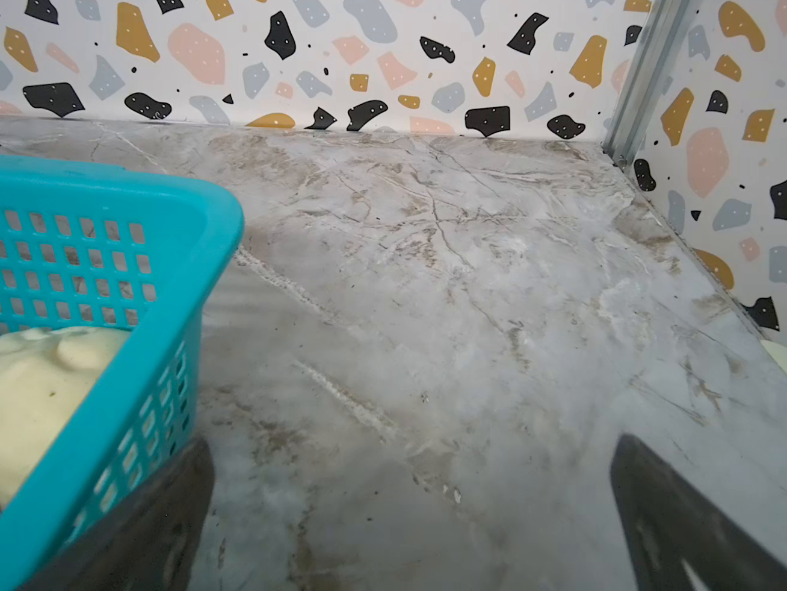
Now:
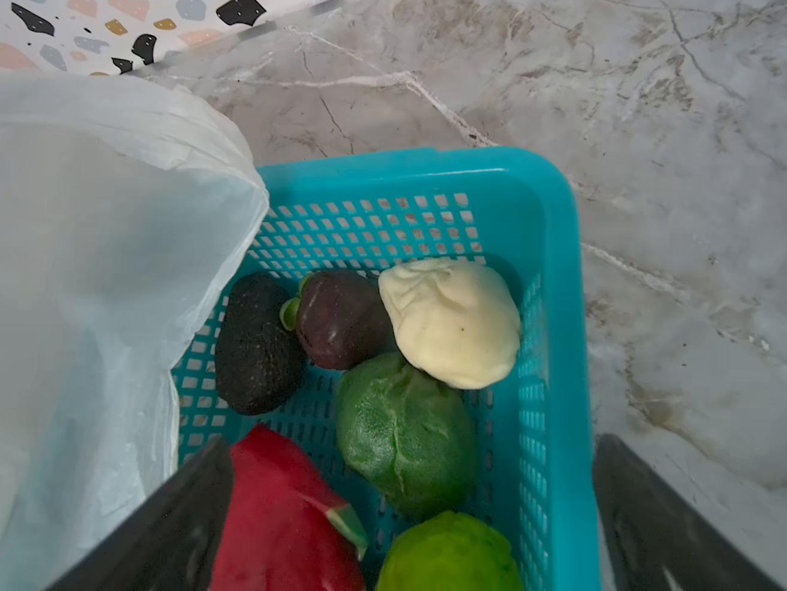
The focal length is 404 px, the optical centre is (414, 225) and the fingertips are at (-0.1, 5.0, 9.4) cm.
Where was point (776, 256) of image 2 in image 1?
[479, 400]
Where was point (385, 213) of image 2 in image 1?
[38, 241]
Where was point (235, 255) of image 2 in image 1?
out of view
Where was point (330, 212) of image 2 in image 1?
out of view
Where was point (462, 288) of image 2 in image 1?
[91, 345]
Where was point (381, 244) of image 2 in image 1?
[27, 297]
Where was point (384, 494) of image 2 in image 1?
out of view
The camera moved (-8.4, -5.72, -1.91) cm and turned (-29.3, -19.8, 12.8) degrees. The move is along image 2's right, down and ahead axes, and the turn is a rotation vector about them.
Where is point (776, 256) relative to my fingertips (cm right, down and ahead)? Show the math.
Same point in image 1: (479, 400)
Lens distortion: small
With the camera's turn undone = (479, 400) rotated by (29.3, 19.8, -12.8) degrees = (645, 155)
Disparity in x = 645 - 776 = -131 px
Pixels from centre = 645 - 414 = 231 px
Depth = (focal length · move right - pixels from centre · move ahead) / disparity = (404 · (-8.4) - 231 · (-1.91)) / (-131) = (-3393.6 - (-441.21)) / (-131) = -2952.39 / (-131) = 22.5 cm
Right of the camera ≈ 20.3 cm
Down from the camera ≈ 1.6 cm
Offset = (right, down, depth) - fingertips = (20.3, 1.6, 22.5) - (-0.1, 5.0, 9.4) = (20.4, -3.4, 13.1) cm
Is that point where the fingertips would close? no
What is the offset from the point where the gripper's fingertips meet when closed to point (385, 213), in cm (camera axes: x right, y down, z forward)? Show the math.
Same point in image 1: (38, 241)
Lens distortion: small
With the camera's turn undone = (38, 241) rotated by (29.3, 19.8, -12.8) degrees = (217, 100)
Disparity in x = 217 - 385 = -168 px
Pixels from centre = 217 - 414 = -197 px
Depth = (focal length · move right - pixels from centre · move ahead) / disparity = (404 · (-8.4) - (-197) · (-1.91)) / (-168) = (-3393.6 - 376.27) / (-168) = -3769.87 / (-168) = 22.4 cm
Right of the camera = (x - centre x) · depth / focal length = (385 - 414) · 22.4 / 404 = -1.6 cm
Down from the camera = (y - centre y) · depth / focal length = (213 - 225) · 22.4 / 404 = -0.7 cm
Offset = (right, down, depth) - fingertips = (-1.6, -0.7, 22.4) - (-0.1, 5.0, 9.4) = (-1.5, -5.7, 13.0) cm
Is that point where the fingertips would close? no
